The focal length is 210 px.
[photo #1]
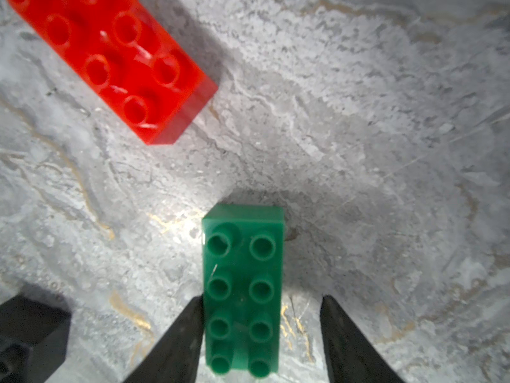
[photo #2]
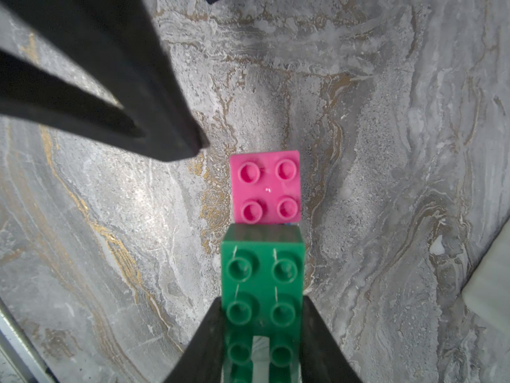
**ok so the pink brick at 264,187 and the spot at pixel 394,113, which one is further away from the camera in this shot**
Between the spot at pixel 394,113 and the pink brick at 264,187, the one that lies farther from the camera is the spot at pixel 394,113.

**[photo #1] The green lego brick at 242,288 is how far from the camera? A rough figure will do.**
As far as I can tell, the green lego brick at 242,288 is 83 mm from the camera.

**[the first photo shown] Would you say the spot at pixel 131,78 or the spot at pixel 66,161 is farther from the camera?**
Comparing the spot at pixel 131,78 with the spot at pixel 66,161, the object at greater depth is the spot at pixel 66,161.

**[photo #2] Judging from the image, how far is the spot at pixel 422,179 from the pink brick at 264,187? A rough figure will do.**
As the crow flies, the spot at pixel 422,179 to the pink brick at 264,187 is 214 mm.

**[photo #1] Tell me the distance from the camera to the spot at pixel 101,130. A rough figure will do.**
The distance from the camera to the spot at pixel 101,130 is 97 mm.

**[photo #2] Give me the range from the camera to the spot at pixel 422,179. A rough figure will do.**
The spot at pixel 422,179 has a depth from the camera of 217 mm.

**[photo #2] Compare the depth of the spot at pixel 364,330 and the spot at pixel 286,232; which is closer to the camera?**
Comparing how far the spot at pixel 364,330 and the spot at pixel 286,232 are from the camera, the nearer is the spot at pixel 286,232.

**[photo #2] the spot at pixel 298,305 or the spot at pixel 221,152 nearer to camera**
Comparing the spot at pixel 298,305 and the spot at pixel 221,152, the smaller distance from the camera belongs to the spot at pixel 298,305.

